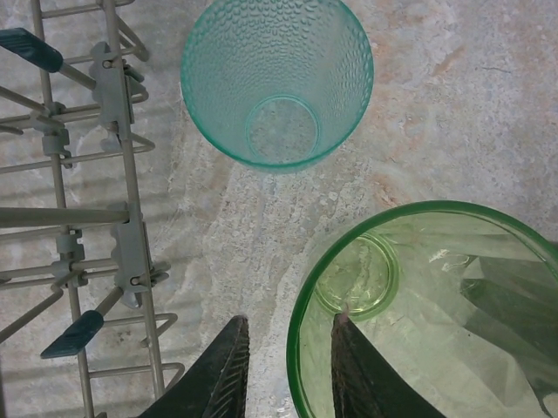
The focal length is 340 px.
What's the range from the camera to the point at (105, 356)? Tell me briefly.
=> The camera sees the point at (105, 356) at a depth of 0.230 meters.
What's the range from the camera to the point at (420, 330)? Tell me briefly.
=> The camera sees the point at (420, 330) at a depth of 0.215 meters.
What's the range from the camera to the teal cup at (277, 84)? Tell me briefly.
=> The camera sees the teal cup at (277, 84) at a depth of 0.217 meters.
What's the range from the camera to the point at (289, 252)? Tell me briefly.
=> The camera sees the point at (289, 252) at a depth of 0.229 meters.
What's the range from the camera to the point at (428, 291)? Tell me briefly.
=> The camera sees the point at (428, 291) at a depth of 0.215 meters.
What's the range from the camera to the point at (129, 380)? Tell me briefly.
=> The camera sees the point at (129, 380) at a depth of 0.230 meters.
